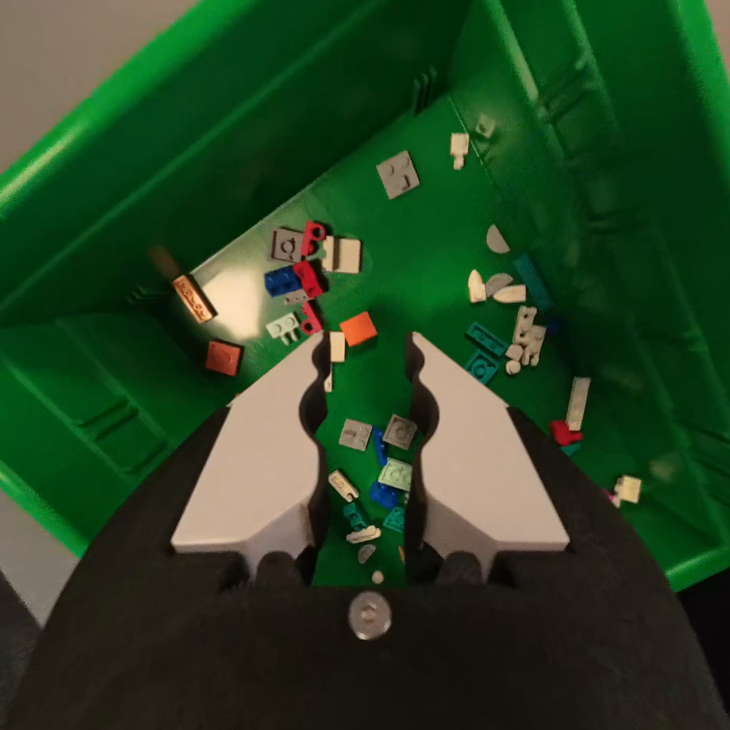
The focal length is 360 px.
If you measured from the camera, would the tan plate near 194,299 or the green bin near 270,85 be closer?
The nearer one is the green bin.
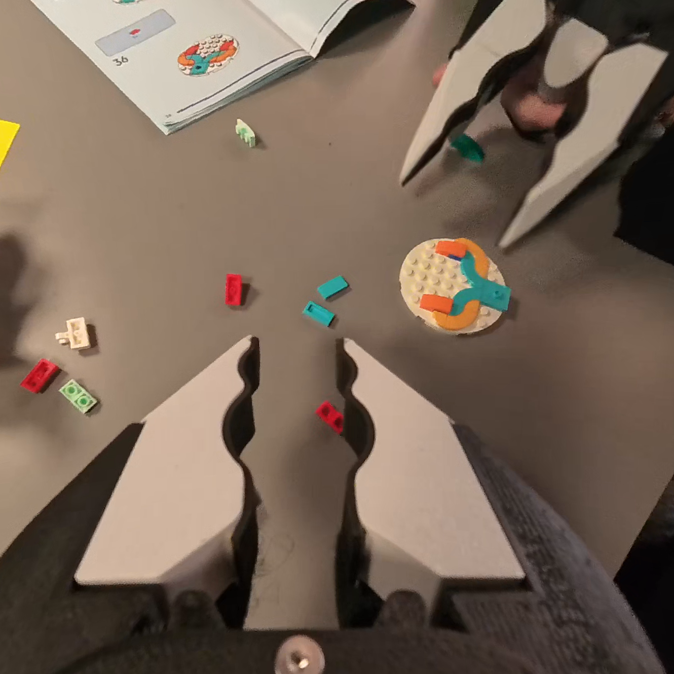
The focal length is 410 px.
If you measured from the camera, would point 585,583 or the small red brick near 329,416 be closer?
The nearer one is point 585,583.
